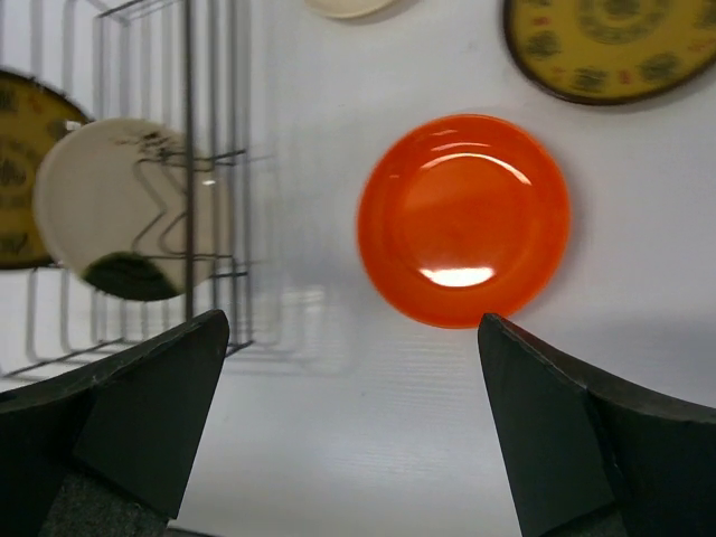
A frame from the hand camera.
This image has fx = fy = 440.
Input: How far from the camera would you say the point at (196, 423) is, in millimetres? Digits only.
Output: 124
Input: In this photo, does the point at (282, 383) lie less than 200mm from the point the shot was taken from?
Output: No
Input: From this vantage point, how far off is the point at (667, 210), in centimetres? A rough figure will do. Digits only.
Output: 27
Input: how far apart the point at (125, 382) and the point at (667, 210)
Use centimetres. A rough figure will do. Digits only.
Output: 31
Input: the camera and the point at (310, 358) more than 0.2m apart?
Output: Yes
